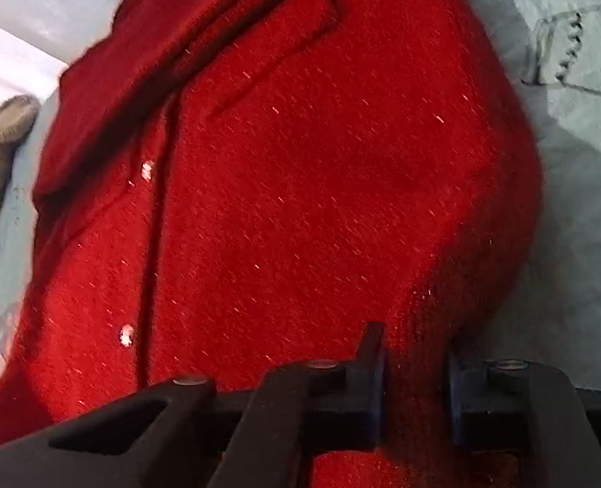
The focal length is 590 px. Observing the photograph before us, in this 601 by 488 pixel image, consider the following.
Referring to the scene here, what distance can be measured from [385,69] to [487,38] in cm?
5.0

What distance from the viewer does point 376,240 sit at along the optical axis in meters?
0.215

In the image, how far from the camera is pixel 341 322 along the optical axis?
0.216 meters

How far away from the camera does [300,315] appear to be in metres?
0.235

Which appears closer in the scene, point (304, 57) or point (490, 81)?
point (490, 81)

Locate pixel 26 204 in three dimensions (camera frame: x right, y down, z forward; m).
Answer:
(-0.338, -0.041, 0.675)

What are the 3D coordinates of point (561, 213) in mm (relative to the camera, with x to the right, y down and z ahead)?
(83, -9, 177)

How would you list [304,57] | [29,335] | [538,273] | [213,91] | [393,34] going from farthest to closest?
[29,335]
[213,91]
[304,57]
[393,34]
[538,273]

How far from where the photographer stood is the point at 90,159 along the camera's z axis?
46.2 centimetres

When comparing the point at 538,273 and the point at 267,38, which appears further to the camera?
the point at 267,38

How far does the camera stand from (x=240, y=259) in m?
0.276

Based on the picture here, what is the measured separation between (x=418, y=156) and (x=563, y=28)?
0.240 ft

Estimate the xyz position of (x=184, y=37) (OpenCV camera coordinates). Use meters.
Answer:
(-0.080, -0.134, 0.372)

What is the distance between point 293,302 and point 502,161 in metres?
0.107

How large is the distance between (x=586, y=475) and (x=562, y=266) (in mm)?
123

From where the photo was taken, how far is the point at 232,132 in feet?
1.059

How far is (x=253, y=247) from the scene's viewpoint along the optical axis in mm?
271

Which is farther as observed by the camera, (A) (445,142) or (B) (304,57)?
(B) (304,57)

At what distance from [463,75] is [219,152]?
161 millimetres

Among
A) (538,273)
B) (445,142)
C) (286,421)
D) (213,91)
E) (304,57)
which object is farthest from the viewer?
(213,91)

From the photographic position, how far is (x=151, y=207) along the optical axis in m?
0.362

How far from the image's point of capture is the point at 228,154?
0.316 metres

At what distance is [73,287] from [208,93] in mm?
190
